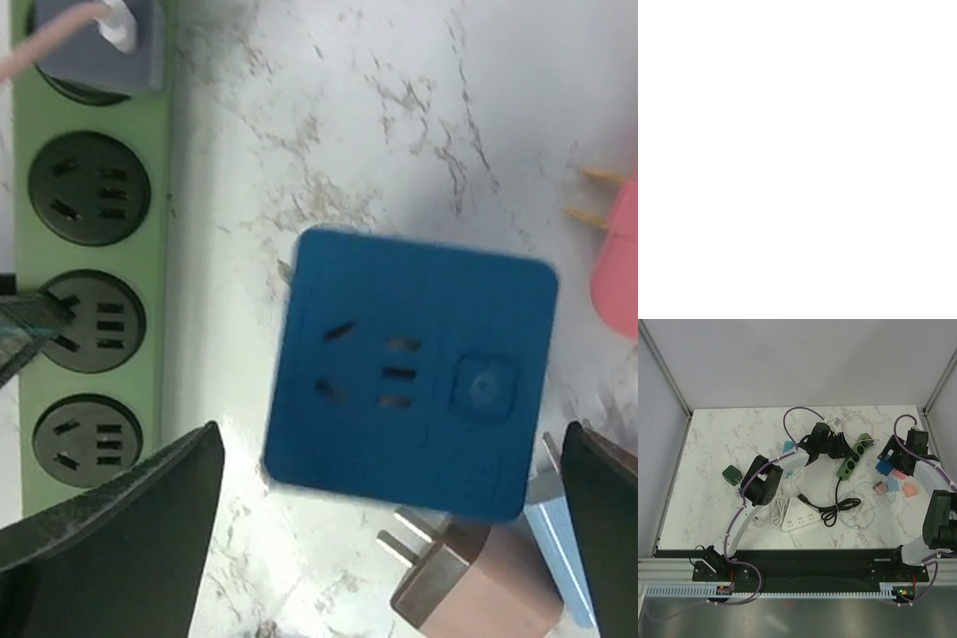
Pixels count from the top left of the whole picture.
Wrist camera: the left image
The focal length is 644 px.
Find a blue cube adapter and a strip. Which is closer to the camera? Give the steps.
Blue cube adapter: pixel (410, 377), depth ≈ 13.7 cm
Strip: pixel (92, 205), depth ≈ 20.8 cm
Depths: 13.7 < 20.8
Closer to the camera: blue cube adapter
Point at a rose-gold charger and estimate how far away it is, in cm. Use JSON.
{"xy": [476, 589], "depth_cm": 20.0}
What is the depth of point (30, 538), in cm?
8.5
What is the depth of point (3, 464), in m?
0.306
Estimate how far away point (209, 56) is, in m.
0.224
